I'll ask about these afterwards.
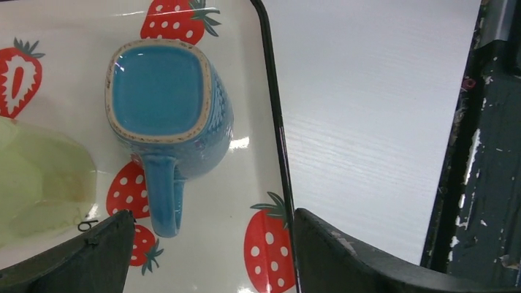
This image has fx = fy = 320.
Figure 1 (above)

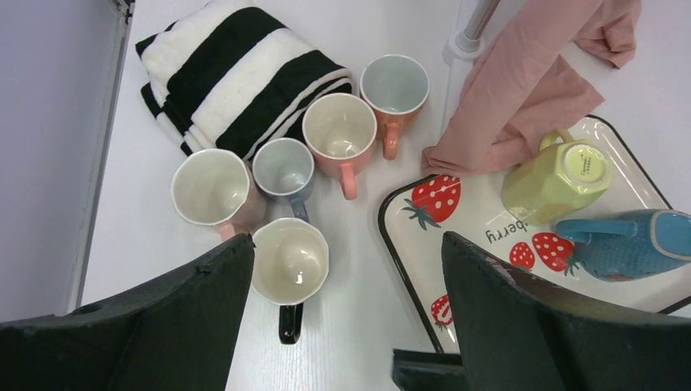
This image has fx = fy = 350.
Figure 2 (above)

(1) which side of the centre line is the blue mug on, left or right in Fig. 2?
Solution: Right
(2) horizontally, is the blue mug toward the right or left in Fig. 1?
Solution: Left
